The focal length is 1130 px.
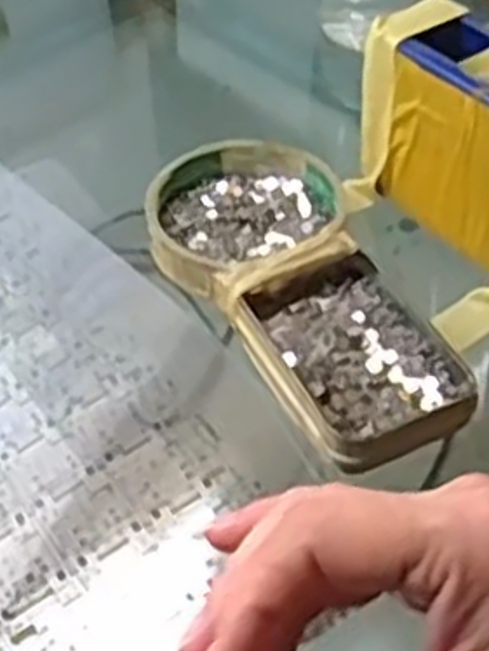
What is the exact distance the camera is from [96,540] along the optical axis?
1.103 feet

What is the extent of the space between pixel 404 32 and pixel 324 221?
8.7 centimetres

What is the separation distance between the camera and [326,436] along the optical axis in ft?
1.32

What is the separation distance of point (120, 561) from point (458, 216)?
0.22 meters

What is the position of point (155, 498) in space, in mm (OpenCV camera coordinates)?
(-26, 51, 344)

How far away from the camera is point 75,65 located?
981 mm

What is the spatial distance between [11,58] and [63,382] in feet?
1.99

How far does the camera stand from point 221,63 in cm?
96.9

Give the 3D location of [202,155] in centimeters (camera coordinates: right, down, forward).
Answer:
(-1.9, -7.7, 50.9)

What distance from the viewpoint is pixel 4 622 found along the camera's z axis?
1.055 ft

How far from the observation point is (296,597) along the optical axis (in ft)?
0.88

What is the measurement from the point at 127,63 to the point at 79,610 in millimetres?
785

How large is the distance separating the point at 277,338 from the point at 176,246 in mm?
58

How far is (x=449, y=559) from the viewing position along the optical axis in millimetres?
260

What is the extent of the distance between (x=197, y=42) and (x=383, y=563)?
2.562 feet

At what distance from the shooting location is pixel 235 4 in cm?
92.5

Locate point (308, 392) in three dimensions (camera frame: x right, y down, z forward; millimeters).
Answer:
(23, 24, 418)

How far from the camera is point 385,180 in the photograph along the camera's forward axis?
50.3cm
